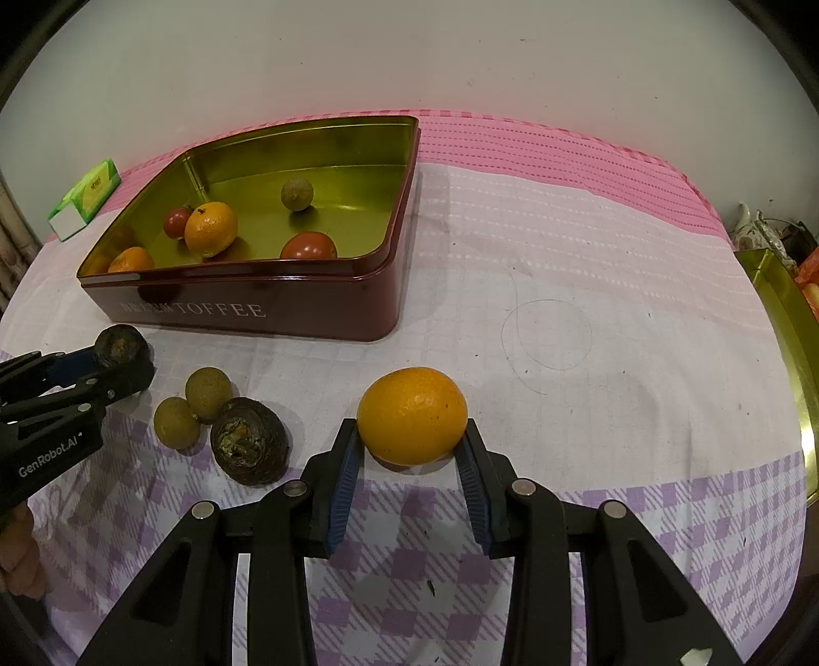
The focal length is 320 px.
(1) Suppose the dark wrinkled fruit at x=249, y=438 was accidentally set down in the orange at x=410, y=415's spot. To return it, should it go right or left in this view?
(1) left
(2) right
Solution: 1
(2) If you scanned the image starting at its right edge, which would you reach last, the orange at x=410, y=415 or the dark wrinkled fruit at x=249, y=438?
(1) the orange
(2) the dark wrinkled fruit
Solution: 2
(3) Would turning the camera left swing it toward or away from the cloth at x=595, y=320?
(1) away from
(2) toward
Solution: 1
